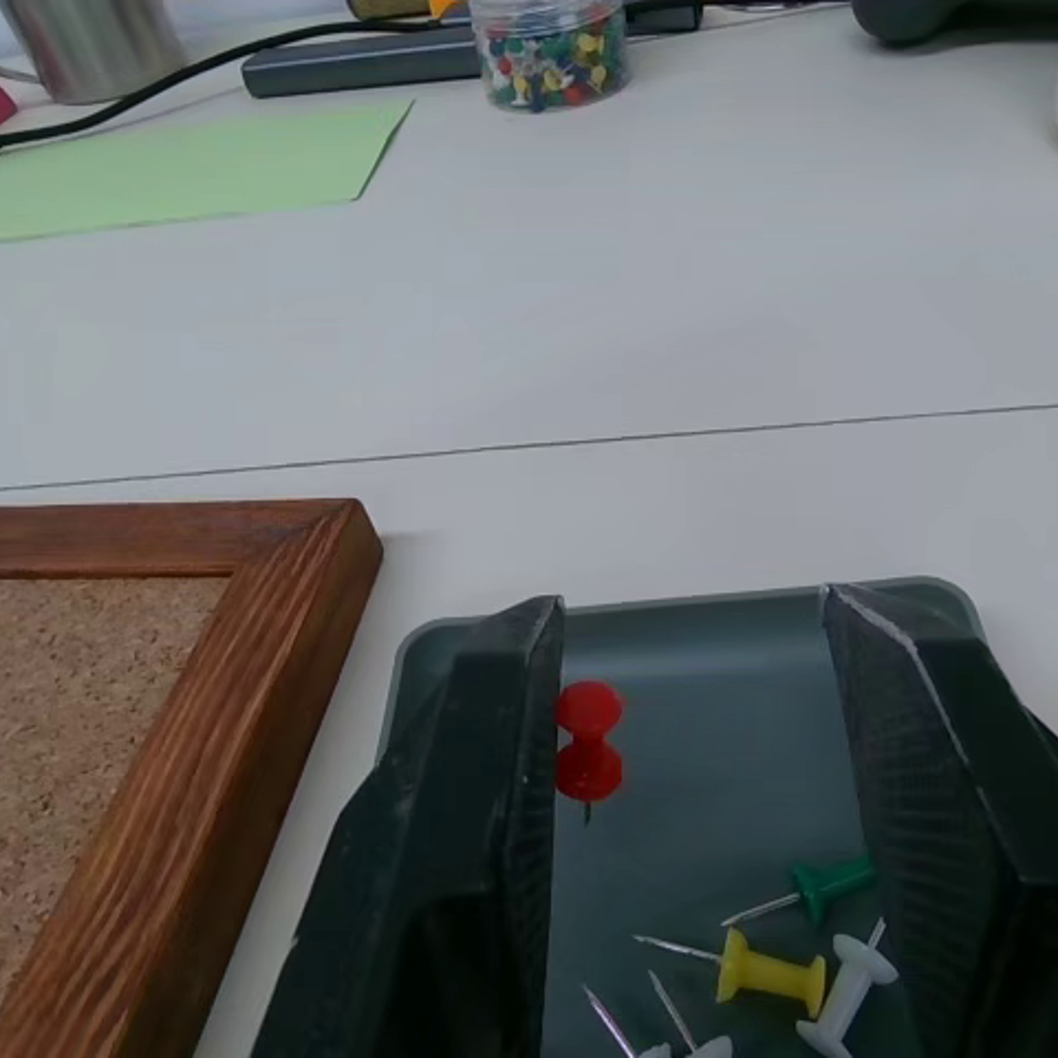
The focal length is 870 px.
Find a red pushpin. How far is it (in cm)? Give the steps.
Position in the image: (585, 741)
Edge pixels: (589, 682), (589, 807)
Size in the image = 807 − 682 = 125 px
Physical size ≈ 1.5 cm
Depth = focal length × physical size / size in the image = 870 × 1.5 / 125 = 10.4 cm
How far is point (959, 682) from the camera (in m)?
0.069
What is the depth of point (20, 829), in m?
0.127
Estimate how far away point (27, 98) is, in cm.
44.3
